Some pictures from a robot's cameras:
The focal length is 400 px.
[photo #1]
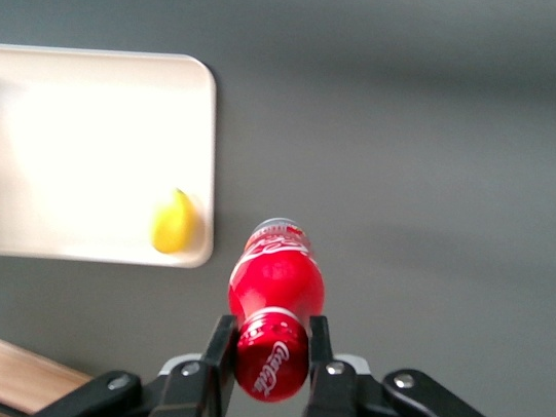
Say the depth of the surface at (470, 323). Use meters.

0.537

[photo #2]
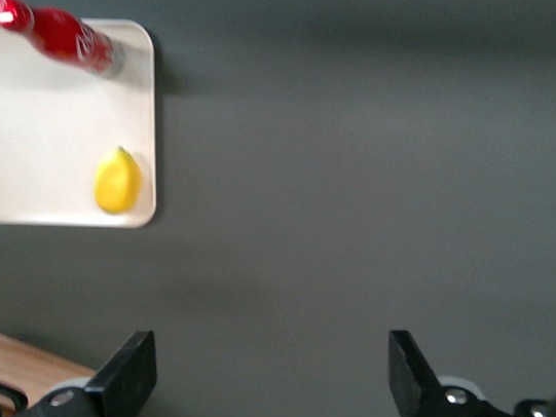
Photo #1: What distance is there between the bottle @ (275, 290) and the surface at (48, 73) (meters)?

0.476

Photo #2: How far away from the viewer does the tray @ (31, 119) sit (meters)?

0.533

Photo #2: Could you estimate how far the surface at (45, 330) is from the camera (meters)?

0.576

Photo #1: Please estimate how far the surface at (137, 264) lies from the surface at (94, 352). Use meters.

0.151

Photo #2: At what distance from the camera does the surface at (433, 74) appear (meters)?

0.512

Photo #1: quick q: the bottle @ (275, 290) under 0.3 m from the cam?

yes

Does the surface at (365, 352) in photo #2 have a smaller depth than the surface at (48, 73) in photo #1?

no

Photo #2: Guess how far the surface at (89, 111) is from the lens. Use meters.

0.530

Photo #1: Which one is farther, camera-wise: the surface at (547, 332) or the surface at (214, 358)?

surface at (547, 332)

